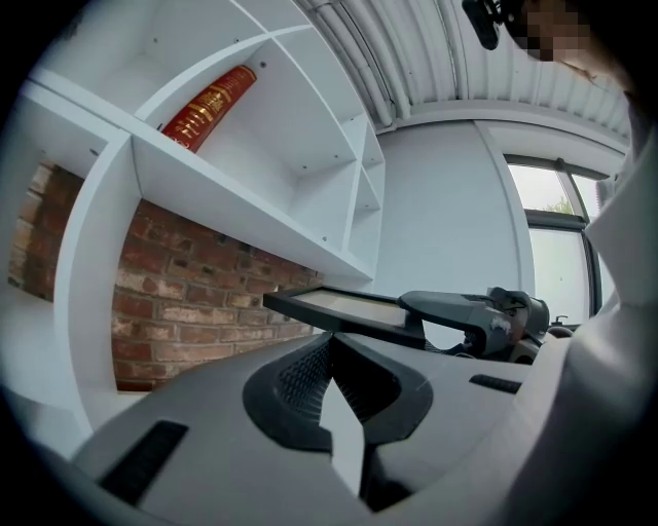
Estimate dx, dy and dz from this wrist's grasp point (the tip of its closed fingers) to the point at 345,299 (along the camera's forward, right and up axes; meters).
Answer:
(0.062, 0.010, 0.010)

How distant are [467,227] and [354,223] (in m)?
0.692

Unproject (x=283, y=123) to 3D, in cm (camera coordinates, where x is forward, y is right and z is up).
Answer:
(34.0, -13.1, 38.4)

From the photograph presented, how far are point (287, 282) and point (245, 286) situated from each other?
0.628ft

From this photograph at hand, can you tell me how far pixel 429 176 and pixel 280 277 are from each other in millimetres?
1190

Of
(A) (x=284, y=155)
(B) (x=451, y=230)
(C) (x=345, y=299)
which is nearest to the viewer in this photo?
(C) (x=345, y=299)

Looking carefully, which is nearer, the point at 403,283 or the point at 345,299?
the point at 345,299

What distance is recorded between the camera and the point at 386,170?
3.750 feet

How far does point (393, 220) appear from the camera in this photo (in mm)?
997

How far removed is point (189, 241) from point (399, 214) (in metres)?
1.101

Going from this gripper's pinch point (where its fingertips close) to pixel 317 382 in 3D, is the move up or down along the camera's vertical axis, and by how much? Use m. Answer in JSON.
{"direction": "down", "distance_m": 0.024}

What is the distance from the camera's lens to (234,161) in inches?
13.88

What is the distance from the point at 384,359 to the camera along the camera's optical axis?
70 millimetres

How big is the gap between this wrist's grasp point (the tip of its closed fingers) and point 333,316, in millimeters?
13

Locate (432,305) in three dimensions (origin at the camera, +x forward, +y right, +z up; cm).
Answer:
(10.8, 8.1, -3.5)

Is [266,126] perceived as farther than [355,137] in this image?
No

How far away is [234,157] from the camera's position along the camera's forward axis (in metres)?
0.350

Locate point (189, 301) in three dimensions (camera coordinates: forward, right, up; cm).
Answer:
(33.5, -38.7, -11.2)

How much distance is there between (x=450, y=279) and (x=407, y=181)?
760mm

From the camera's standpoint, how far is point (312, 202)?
48.3 centimetres

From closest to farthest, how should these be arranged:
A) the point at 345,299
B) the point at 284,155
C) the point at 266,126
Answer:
the point at 345,299
the point at 266,126
the point at 284,155

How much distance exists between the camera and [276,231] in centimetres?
27.7

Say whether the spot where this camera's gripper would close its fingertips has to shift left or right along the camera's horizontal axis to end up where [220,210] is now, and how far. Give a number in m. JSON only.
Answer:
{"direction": "left", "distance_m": 0.185}

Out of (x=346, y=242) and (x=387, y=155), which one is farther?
(x=387, y=155)

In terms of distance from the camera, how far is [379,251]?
99.4 cm

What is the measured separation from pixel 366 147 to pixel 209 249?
817 mm

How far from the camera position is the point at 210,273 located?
385 millimetres
